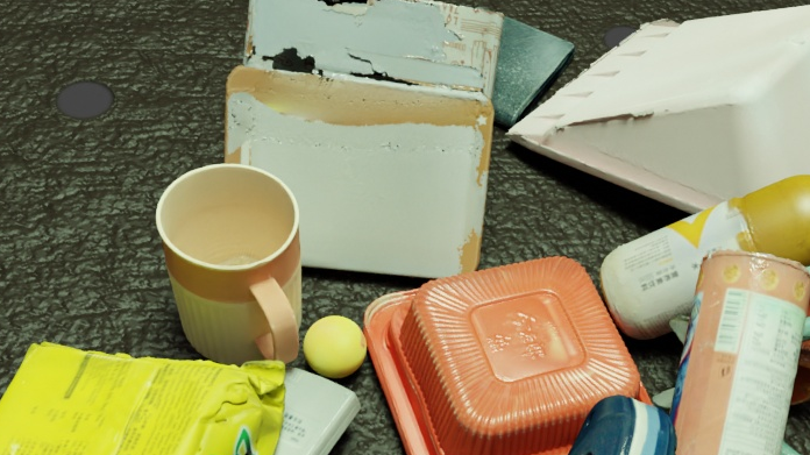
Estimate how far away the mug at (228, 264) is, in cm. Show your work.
Edges: (228, 163), (228, 363)
Actual size ≈ 12.5 cm
Size in pixels = 363 − 163 = 200 px
Focal length ≈ 1070 px
Depth = focal length × actual size / size in pixels = 1070 × 12.5 / 200 = 66.9 cm
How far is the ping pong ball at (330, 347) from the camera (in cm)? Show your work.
Edges: (334, 315), (334, 380)
Actual size ≈ 4.2 cm
Size in pixels = 380 − 315 = 65 px
Depth = focal length × actual size / size in pixels = 1070 × 4.2 / 65 = 69.1 cm
